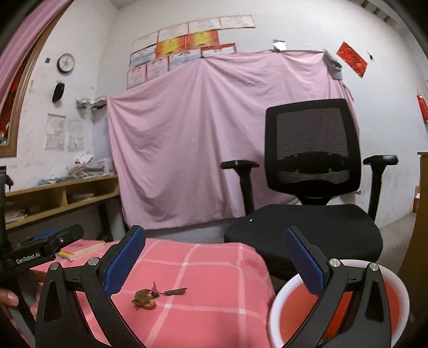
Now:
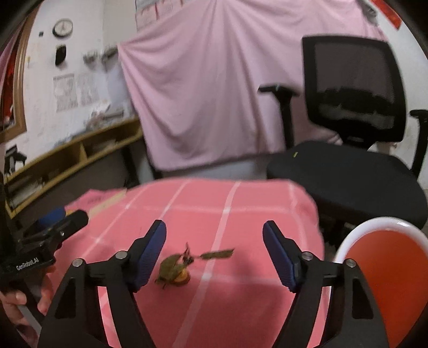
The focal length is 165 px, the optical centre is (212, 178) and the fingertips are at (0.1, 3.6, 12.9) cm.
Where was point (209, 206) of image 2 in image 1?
[172, 260]
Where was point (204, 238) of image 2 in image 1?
[167, 281]
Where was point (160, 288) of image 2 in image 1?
[135, 310]
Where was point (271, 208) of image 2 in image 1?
[221, 263]
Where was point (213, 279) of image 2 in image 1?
[173, 307]
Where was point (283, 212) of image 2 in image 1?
[230, 265]
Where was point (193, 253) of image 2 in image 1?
[159, 291]
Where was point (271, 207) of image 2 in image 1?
[221, 262]
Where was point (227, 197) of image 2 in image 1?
[186, 254]
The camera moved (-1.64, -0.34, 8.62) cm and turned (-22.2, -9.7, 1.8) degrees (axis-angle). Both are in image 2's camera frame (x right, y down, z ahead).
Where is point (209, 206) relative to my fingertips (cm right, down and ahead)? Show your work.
In image 1: (172, 260)
Lens distortion: too large to triangulate
Estimated depth ≈ 25.1 cm
Right of the camera = (x − centre x) × depth / focal length = (209 − 212) × 25.1 / 165 = -0.5 cm
Down from the camera = (y − centre y) × depth / focal length = (206 − 178) × 25.1 / 165 = 4.3 cm
Offset = (right, down, depth) − fingertips = (-0.5, 4.3, 25.1) − (0.1, 3.6, 12.9) = (-0.6, 0.7, 12.2) cm
Between the fingers? no
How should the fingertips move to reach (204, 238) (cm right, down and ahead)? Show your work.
In image 1: (167, 281)
Lens distortion: too large to triangulate
Estimated depth ≈ 19.9 cm
Right of the camera ≈ -1.0 cm
Down from the camera ≈ 7.5 cm
Offset = (right, down, depth) − fingertips = (-1.0, 7.5, 19.9) − (0.1, 3.6, 12.9) = (-1.1, 3.9, 7.0) cm
Between the fingers? no
